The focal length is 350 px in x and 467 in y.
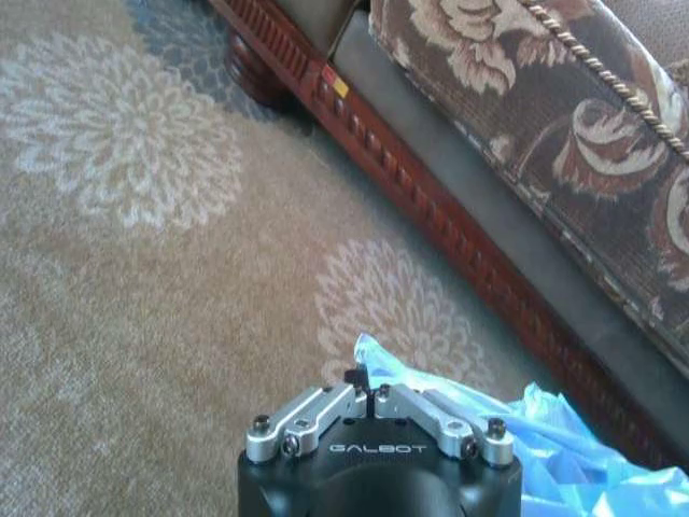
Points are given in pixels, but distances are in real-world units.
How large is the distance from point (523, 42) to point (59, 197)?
2.050 feet

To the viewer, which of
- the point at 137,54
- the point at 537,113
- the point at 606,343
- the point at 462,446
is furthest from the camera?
the point at 606,343

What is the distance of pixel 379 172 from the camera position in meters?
0.704

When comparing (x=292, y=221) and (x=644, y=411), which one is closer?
(x=292, y=221)

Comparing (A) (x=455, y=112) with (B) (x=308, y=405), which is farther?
(A) (x=455, y=112)

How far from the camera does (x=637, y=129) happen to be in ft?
1.634

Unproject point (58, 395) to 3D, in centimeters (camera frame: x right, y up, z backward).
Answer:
(-26.7, -9.3, -31.9)

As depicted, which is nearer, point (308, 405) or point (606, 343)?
point (308, 405)

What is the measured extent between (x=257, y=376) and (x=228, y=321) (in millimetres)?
67

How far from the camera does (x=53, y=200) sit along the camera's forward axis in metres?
0.401

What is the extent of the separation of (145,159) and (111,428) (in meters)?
0.303

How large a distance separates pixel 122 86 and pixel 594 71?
0.715 meters

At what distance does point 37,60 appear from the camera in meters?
0.485

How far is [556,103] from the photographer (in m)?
0.510

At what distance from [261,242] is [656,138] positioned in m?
0.594

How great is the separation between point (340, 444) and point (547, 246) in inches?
25.36

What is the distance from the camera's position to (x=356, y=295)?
24.93 inches

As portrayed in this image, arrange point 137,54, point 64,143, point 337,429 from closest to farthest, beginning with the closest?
point 337,429 < point 64,143 < point 137,54

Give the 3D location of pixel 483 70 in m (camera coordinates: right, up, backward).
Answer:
(0.200, 0.213, -0.519)

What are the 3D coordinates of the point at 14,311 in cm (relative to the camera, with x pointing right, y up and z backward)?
(-31.7, -3.6, -32.9)

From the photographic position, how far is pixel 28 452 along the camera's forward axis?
0.946 feet

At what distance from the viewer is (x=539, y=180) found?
0.546 m

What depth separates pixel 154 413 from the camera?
1.178 feet
